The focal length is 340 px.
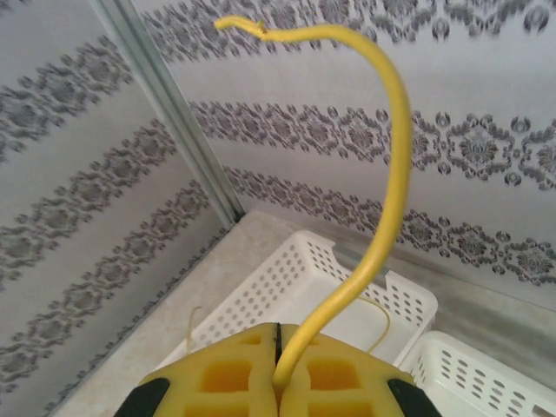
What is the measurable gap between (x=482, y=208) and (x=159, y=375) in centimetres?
36.3

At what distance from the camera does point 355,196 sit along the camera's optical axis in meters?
0.458

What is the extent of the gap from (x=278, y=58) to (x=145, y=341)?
0.457 metres

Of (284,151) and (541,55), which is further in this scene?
(284,151)

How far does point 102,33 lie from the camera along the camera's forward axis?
0.476 meters

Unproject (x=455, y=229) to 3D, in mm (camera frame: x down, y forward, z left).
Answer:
(20, 386, -202)

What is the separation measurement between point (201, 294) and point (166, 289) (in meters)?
0.133

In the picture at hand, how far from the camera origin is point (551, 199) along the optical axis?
0.293m

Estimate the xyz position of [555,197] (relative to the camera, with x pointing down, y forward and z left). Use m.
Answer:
(-0.012, 0.289, -0.238)

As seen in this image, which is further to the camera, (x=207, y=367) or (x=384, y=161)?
(x=384, y=161)

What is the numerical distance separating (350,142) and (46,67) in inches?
15.87

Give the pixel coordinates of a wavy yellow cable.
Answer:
[395, 156]

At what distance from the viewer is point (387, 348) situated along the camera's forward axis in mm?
401

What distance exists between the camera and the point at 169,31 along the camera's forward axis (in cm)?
46.1

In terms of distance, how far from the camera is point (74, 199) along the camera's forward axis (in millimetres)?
505

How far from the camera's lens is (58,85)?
1.491ft

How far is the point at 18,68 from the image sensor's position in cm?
42.0
